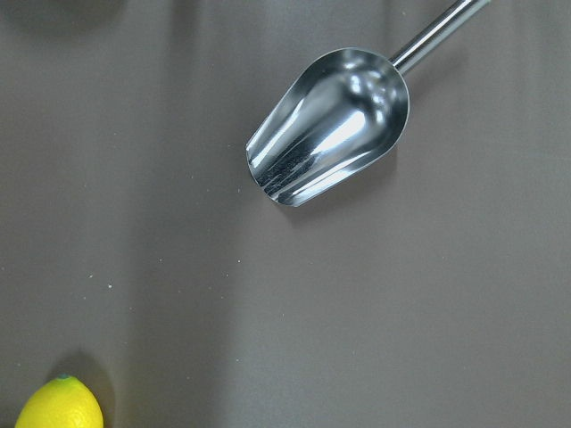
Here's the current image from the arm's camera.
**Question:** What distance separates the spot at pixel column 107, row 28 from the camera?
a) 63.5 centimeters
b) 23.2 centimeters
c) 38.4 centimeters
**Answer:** c)

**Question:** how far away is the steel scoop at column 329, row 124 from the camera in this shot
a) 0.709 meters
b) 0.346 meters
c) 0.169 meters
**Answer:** b)

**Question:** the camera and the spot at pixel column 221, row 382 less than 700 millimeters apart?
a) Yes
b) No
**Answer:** a)

